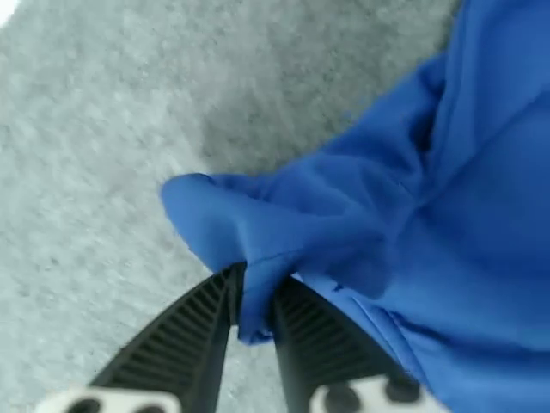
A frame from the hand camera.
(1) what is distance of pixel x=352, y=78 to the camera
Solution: Roughly 6.9 inches.
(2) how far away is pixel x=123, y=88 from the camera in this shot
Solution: Roughly 8.5 inches.
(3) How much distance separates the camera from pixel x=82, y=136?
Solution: Roughly 8.9 inches.
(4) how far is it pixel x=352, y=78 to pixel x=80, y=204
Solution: Roughly 6.7 inches.
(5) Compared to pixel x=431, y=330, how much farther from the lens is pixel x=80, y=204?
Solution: Roughly 2.8 inches.
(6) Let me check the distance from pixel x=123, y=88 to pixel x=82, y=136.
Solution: Roughly 1.6 inches.
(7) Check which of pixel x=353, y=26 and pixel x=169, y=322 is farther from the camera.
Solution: Pixel x=353, y=26.
